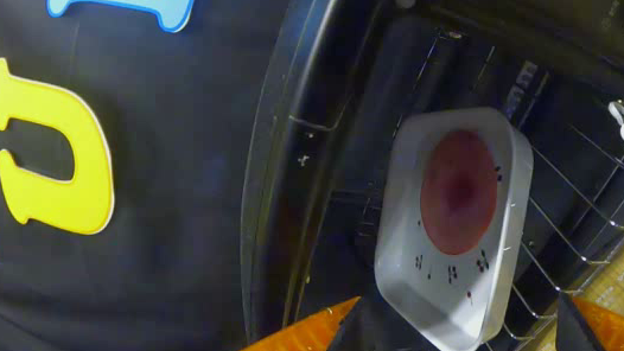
the surface at x=332, y=0 camera range ... 8.5 cm
the surface at x=228, y=151 or the toaster oven at x=364, y=70 in front ... the toaster oven at x=364, y=70
the surface at x=434, y=230 camera distance ... 22.3 cm
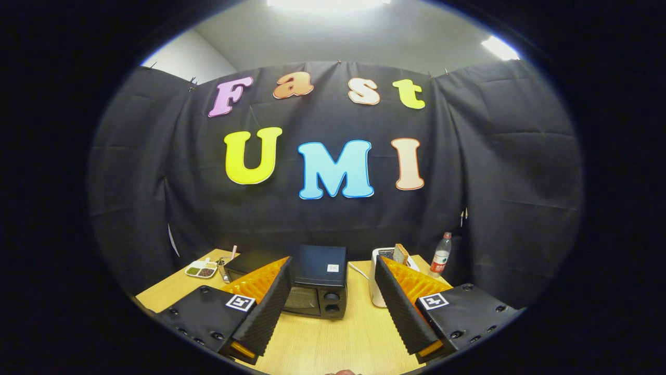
the surface at x=226, y=130 camera range ... 71.2 cm
the surface at x=345, y=264 or the surface at x=269, y=173 in front ... the surface at x=345, y=264
the surface at x=234, y=99 camera distance ... 71.4 cm
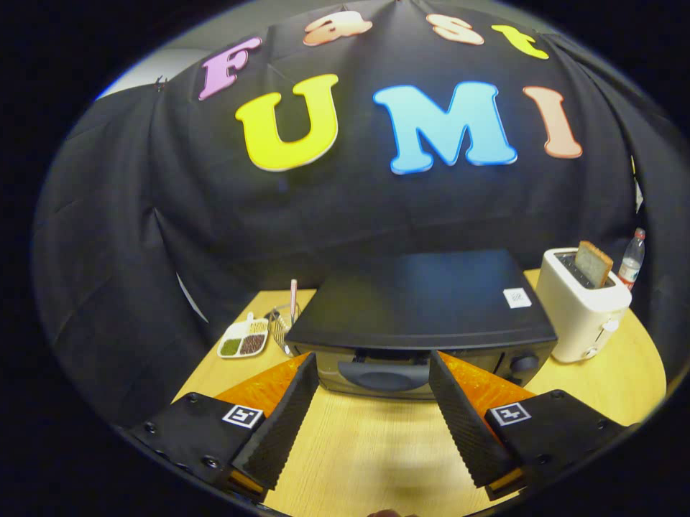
the surface at x=313, y=404 camera range ... 31.0 cm
the black toaster oven at x=422, y=305 or the surface at x=305, y=360 in front ... the surface at x=305, y=360
the surface at x=317, y=150 camera distance ... 57.2 cm
